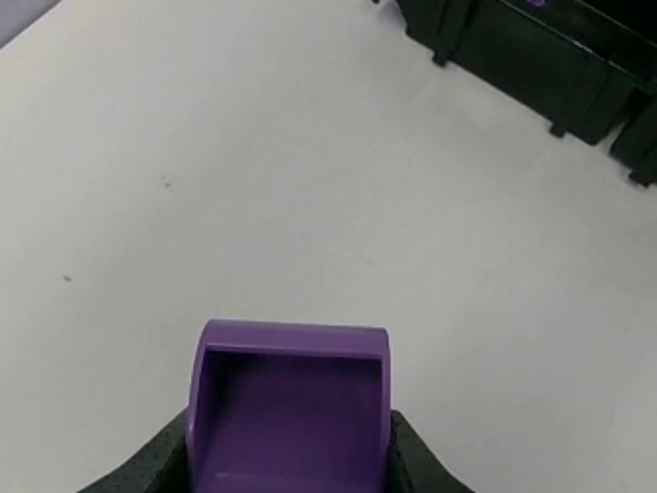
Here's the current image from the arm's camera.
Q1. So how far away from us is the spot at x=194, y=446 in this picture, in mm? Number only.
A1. 123

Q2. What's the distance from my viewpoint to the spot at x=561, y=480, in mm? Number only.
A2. 410

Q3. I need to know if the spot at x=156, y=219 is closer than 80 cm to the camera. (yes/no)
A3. Yes.

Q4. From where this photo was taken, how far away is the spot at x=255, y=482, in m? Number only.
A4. 0.126

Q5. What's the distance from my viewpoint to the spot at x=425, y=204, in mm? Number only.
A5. 478

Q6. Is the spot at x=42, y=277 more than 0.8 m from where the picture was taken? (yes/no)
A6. No.

